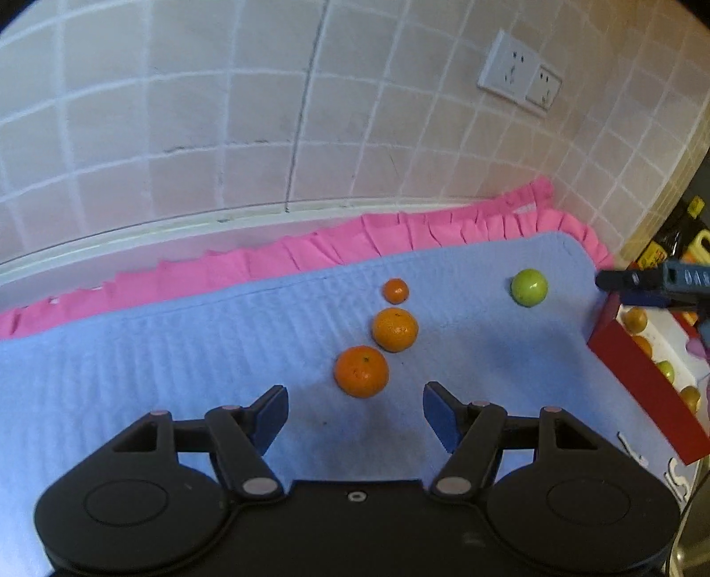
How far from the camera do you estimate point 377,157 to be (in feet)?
1.154

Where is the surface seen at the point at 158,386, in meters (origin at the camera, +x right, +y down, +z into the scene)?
(-0.150, 0.061, 0.210)

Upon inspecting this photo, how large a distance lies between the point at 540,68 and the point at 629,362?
1.383 feet

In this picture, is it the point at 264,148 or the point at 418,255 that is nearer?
the point at 264,148

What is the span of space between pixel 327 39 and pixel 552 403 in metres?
0.419

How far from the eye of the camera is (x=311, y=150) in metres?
0.308

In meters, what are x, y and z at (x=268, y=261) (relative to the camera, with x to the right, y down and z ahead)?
(-0.089, -0.044, 0.318)

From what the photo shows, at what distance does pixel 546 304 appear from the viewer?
407 millimetres

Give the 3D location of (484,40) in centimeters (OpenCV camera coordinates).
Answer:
(14.5, -30.4, 26.3)

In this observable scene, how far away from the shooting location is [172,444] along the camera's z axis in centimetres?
7.0

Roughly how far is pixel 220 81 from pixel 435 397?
0.917 feet

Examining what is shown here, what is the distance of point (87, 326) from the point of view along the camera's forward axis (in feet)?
0.694

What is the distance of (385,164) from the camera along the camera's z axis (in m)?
0.366

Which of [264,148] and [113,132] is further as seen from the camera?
[264,148]

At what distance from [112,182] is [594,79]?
2.325 feet

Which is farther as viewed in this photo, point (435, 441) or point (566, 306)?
point (566, 306)

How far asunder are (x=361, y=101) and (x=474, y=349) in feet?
0.907

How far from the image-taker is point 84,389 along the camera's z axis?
0.182 m

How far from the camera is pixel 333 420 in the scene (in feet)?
0.770

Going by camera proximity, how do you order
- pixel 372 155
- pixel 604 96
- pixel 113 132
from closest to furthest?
pixel 113 132
pixel 372 155
pixel 604 96

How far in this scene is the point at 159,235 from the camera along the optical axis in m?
0.287

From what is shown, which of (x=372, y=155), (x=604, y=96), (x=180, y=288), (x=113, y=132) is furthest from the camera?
(x=604, y=96)

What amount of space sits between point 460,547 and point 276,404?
0.091 metres
